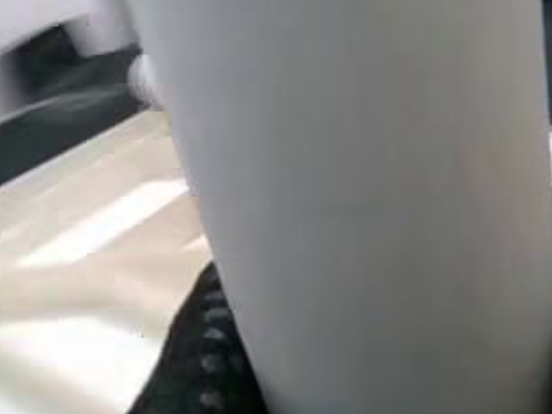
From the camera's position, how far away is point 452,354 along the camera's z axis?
0.195 ft

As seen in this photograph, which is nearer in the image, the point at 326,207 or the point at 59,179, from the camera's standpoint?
the point at 326,207

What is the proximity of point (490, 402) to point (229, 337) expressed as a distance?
2.6 cm

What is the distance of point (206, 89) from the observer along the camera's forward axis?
5.8 cm

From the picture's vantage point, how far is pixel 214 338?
71 mm

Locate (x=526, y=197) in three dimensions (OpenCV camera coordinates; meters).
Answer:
(0.021, -0.001, 0.059)

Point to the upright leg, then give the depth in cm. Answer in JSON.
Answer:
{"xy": [342, 181], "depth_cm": 5.5}

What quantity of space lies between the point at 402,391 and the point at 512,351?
0.011m

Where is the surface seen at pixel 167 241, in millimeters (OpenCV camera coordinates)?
(-52, 17, 356)

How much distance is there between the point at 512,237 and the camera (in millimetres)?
59

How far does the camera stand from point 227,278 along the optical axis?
65mm

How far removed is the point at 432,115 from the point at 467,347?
0.066 feet

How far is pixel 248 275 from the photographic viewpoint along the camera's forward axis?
6.2cm

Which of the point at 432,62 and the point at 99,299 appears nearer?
the point at 432,62

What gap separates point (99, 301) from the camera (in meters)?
0.320

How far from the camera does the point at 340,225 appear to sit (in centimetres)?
5.6

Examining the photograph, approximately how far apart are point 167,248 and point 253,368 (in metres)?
0.286
